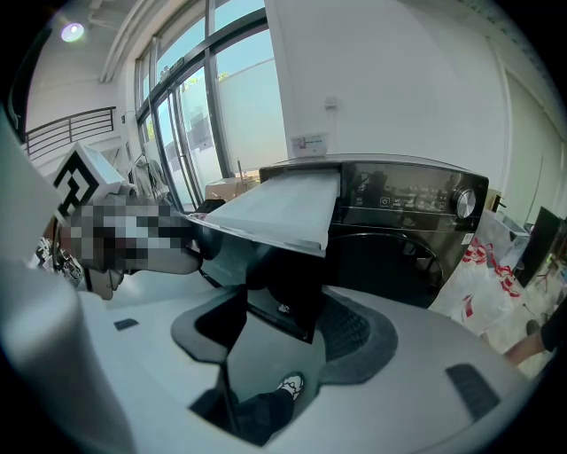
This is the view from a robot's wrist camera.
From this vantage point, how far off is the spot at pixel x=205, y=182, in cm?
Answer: Roughly 185.9 cm from the viewpoint.
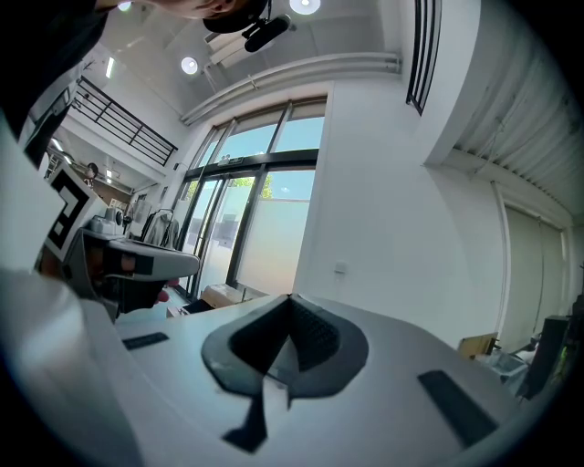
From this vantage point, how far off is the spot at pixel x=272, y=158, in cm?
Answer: Roughly 199.6 cm from the viewpoint.
